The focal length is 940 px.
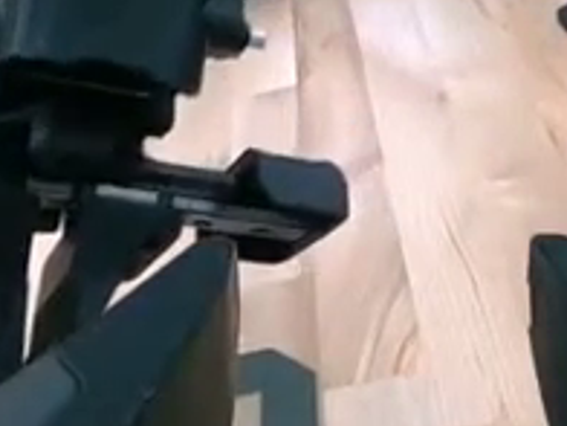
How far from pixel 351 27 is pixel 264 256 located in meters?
0.393

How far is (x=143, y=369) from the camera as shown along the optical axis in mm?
73

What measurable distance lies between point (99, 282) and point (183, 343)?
202 millimetres

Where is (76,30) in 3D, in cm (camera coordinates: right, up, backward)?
(-5.3, 4.7, -23.9)

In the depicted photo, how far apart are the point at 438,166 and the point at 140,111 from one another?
289 mm

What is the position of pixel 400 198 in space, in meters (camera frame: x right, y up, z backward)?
(0.064, 0.009, -0.513)

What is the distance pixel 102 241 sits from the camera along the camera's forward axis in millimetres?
275

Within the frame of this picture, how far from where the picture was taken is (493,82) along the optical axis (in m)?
0.574

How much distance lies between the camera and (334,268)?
0.486 m

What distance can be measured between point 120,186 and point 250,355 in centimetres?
19.3

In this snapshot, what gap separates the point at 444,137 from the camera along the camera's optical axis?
54.5 centimetres

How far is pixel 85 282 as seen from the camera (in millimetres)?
272

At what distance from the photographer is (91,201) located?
27.5cm

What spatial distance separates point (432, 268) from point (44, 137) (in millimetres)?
251

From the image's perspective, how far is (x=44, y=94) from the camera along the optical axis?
0.262m

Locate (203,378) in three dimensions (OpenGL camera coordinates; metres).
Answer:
(-0.007, -0.014, -0.085)

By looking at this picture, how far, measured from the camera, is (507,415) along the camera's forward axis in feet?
1.265
